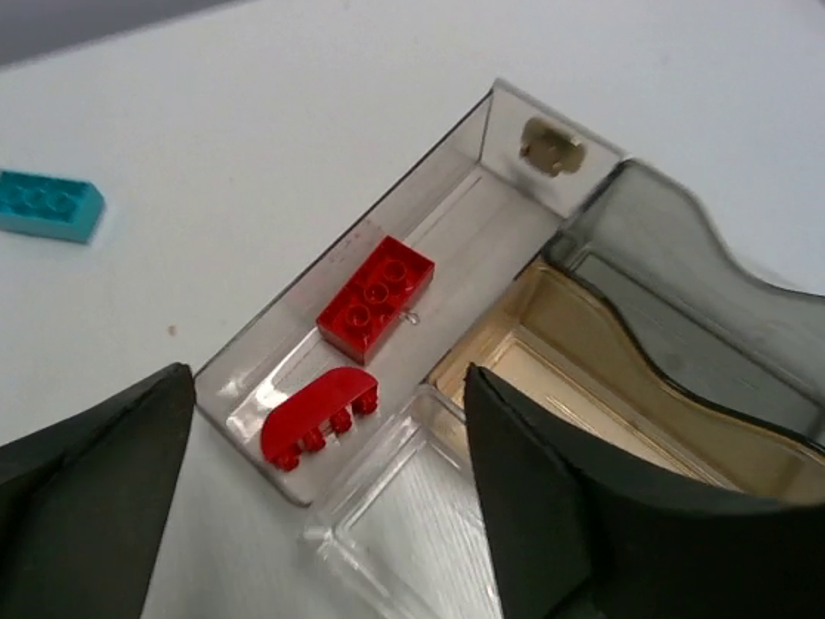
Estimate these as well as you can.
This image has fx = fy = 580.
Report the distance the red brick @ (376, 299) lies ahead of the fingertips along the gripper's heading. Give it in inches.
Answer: 4.7
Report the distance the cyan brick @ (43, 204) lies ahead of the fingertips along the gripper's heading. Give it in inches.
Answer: 7.4
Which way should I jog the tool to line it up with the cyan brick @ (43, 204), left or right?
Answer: left
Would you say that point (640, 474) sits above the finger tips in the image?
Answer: no
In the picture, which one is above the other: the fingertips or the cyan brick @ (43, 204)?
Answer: the cyan brick @ (43, 204)
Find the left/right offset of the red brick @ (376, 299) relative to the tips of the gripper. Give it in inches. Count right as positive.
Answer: +0.7
